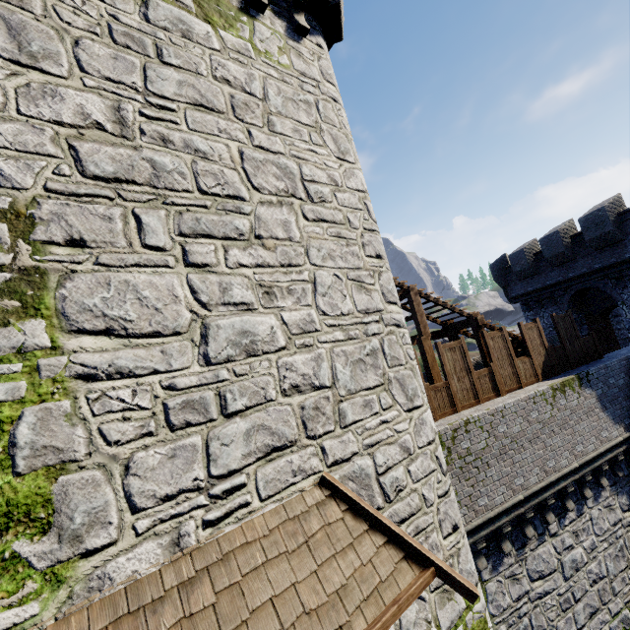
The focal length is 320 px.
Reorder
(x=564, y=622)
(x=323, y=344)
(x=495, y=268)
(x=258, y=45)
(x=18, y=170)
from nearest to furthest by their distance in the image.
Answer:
(x=18, y=170)
(x=323, y=344)
(x=258, y=45)
(x=564, y=622)
(x=495, y=268)

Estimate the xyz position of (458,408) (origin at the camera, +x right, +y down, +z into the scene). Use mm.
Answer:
(4398, 2856, 9672)

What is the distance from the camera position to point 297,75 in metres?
6.18

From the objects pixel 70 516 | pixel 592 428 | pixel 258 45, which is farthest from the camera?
pixel 592 428

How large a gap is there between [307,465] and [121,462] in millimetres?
2132

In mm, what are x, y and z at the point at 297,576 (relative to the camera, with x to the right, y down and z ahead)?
(-179, 2713, 3270)

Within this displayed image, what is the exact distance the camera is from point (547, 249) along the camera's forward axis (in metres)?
18.1

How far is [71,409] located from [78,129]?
307 centimetres

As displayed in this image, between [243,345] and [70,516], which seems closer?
[70,516]

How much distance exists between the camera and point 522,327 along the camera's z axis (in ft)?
37.7

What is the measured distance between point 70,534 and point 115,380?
1.29 metres

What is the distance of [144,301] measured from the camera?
3.48 metres

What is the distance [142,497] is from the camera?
118 inches

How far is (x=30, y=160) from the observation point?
10.5 ft

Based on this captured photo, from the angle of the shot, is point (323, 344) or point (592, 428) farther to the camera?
point (592, 428)

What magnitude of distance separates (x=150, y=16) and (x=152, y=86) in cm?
125

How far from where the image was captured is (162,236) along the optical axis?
12.4 ft

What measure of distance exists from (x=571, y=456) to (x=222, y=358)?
11873 mm

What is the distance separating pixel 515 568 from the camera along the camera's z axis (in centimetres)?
895

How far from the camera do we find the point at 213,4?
534 cm

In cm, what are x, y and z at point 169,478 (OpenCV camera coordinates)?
(-146, 165, 318)

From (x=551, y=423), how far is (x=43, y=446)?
1257 centimetres
